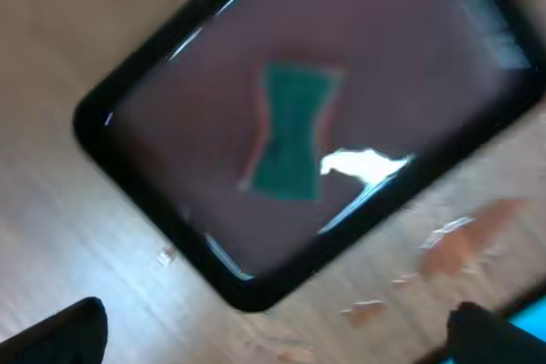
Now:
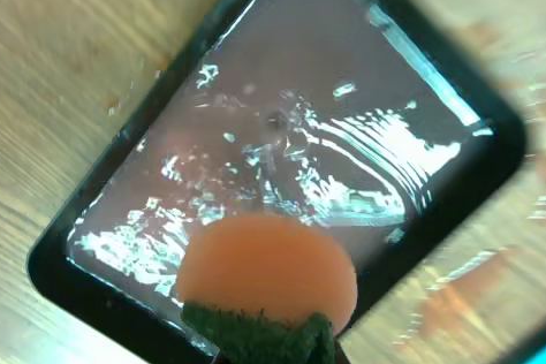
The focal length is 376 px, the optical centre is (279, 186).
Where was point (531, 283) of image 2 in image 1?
[532, 240]
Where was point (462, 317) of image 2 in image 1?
[464, 264]
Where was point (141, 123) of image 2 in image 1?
[203, 13]
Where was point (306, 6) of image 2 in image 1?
out of view
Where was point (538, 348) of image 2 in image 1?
[530, 309]
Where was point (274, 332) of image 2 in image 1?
on the gripper
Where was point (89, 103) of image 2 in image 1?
out of view
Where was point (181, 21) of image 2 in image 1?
out of view
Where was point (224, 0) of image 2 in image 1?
out of view
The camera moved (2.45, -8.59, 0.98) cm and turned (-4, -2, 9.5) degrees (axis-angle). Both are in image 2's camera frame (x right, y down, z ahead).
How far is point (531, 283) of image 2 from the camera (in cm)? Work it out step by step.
Same point in image 1: (532, 240)
Lens distortion: small
With the camera's turn undone = (532, 240) rotated by (4, 2, -9.5) degrees = (554, 170)
Disparity in y = 170 - 283 = -113 px
Pixels from centre = 170 - 186 = -16 px
Depth = (focal length * move down - pixels from centre * move ahead) / disparity = (376 * (-8.59) - (-16) * 0.98) / (-113) = (-3229.84 - (-15.68)) / (-113) = -3214.16 / (-113) = 28.4 cm
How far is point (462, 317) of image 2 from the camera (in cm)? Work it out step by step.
Same point in image 1: (464, 264)
Lens distortion: small
With the camera's turn undone = (464, 264) rotated by (4, 2, -9.5) degrees = (487, 205)
Disparity in y = 205 - 317 = -112 px
Pixels from centre = 205 - 186 = 19 px
Depth = (focal length * move down - pixels from centre * move ahead) / disparity = (376 * (-8.59) - 19 * 0.98) / (-112) = (-3229.84 - 18.62) / (-112) = -3248.46 / (-112) = 29.0 cm
